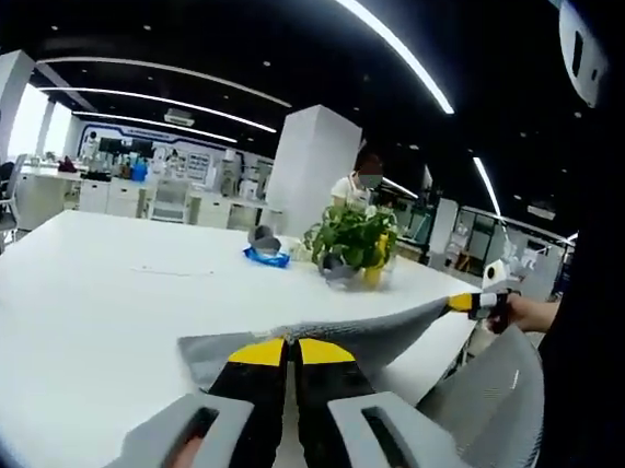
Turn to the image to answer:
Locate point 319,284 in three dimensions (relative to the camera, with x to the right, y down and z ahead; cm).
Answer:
(2.3, 17.2, 77.2)

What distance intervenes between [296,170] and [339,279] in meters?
3.05

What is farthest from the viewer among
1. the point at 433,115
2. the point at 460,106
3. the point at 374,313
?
the point at 433,115

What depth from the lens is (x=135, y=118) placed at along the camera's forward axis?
4145 mm

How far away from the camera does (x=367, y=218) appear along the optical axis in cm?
89.5

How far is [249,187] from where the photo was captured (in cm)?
374.8

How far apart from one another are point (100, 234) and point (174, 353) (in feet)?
2.09

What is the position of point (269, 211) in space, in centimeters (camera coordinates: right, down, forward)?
(-63.5, -33.4, 340.0)

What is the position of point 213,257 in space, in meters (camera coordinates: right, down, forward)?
(-0.340, 0.082, 0.750)

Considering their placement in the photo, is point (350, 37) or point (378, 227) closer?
point (378, 227)

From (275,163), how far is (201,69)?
2234 millimetres

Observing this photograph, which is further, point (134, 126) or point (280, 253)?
point (134, 126)

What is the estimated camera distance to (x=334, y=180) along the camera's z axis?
3793 millimetres

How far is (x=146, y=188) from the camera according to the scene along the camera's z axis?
223.6 cm

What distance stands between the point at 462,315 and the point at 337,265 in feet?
1.87

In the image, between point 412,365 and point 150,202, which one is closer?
point 412,365

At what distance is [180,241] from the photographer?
799 millimetres

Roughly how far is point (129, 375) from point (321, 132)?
378.3 cm

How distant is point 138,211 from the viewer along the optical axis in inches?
84.97

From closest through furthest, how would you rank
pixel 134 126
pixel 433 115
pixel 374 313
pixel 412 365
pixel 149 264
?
pixel 412 365
pixel 149 264
pixel 374 313
pixel 433 115
pixel 134 126

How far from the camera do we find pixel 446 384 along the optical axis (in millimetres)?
317

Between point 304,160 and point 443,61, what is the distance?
8.119 ft

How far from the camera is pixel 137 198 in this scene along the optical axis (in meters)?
2.07
